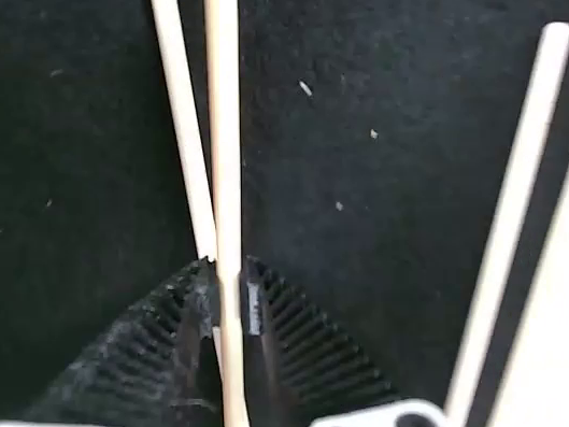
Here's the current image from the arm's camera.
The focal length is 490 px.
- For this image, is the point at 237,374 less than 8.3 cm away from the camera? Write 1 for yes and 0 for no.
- 0
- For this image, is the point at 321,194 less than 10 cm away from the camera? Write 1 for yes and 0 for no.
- 0
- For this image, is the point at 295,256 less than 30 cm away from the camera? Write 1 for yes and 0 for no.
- 1
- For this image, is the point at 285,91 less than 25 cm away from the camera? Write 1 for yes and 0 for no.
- 1
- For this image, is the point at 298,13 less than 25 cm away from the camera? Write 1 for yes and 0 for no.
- 1
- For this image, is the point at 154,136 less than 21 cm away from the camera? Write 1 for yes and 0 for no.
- 1
